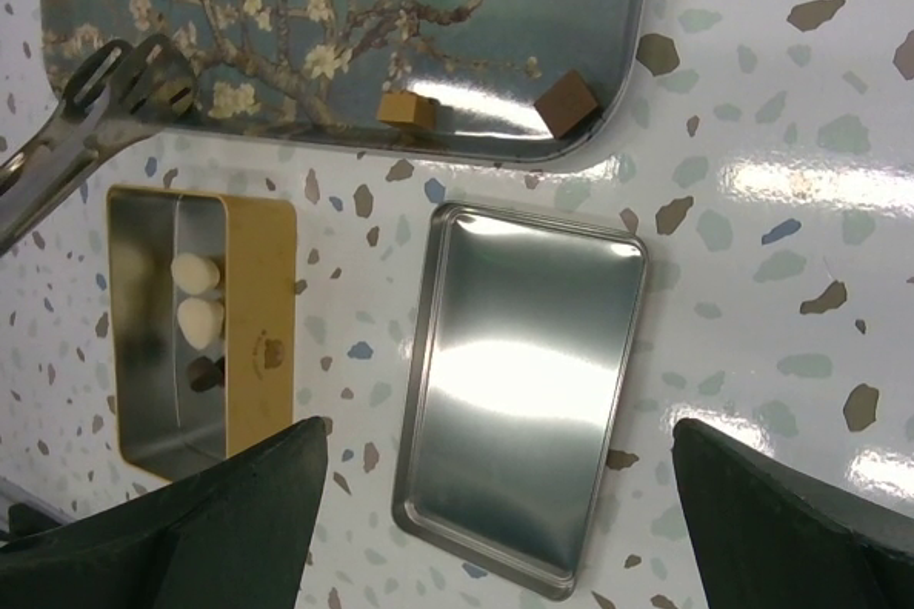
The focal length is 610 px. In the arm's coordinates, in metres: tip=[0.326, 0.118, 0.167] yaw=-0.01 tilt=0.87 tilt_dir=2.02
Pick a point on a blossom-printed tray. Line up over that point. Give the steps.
Blossom-printed tray: pixel (296, 59)
Going straight down, the gripper lands at: (655, 363)
Error right in the image ≈ -0.211 m
Error up in the image ≈ 0.167 m
Image right, in the arm's axes = (cos(yaw), sin(yaw)) = (cos(-0.01), sin(-0.01)) = (1.000, -0.010)
Image up, in the arm's axes = (-sin(yaw), cos(yaw)) = (0.010, 1.000)
Move = error right × image right + error up × image up = -0.211 × (1.000, -0.010) + 0.167 × (0.010, 1.000) = (-0.209, 0.169) m
Goal = tip + move = (0.326, 0.118) + (-0.209, 0.169) = (0.117, 0.287) m
Distance to move = √((-0.209)² + 0.169²) = 0.269 m
Lined up before moving (within 0.02 m)? 0.269 ≥ 0.02, so no
